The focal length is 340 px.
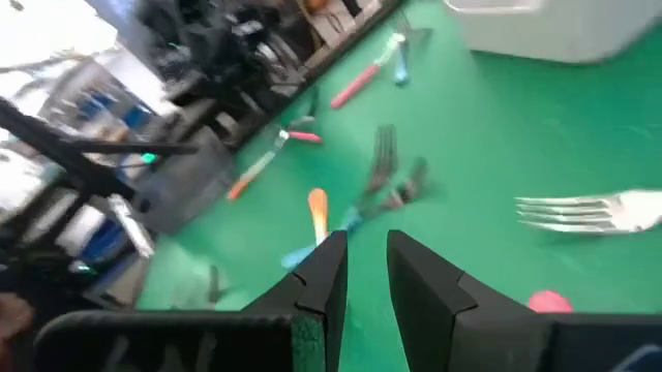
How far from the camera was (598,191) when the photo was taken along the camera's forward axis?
20.1 cm

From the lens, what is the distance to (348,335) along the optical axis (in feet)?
0.798

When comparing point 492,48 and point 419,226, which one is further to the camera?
point 492,48

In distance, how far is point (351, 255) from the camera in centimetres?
29.5

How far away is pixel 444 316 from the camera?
6.8 centimetres

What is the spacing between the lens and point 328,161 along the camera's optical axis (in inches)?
16.98

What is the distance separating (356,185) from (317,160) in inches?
4.28

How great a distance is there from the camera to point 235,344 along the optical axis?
3.4cm

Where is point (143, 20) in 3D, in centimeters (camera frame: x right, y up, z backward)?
(-29.9, 26.3, -51.6)

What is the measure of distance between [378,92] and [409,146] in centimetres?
15.8

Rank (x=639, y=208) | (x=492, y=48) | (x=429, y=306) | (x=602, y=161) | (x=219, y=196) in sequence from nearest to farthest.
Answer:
(x=429, y=306), (x=639, y=208), (x=602, y=161), (x=492, y=48), (x=219, y=196)

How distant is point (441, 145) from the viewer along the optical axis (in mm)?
318

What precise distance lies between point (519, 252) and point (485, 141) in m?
0.114

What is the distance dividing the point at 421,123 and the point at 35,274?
86.8cm

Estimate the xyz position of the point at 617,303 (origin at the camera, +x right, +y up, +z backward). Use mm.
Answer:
(138, -56, -161)

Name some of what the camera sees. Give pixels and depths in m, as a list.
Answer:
- fork [584,211]: 0.198 m

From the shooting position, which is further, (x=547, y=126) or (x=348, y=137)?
(x=348, y=137)

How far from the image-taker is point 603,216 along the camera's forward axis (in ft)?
0.623
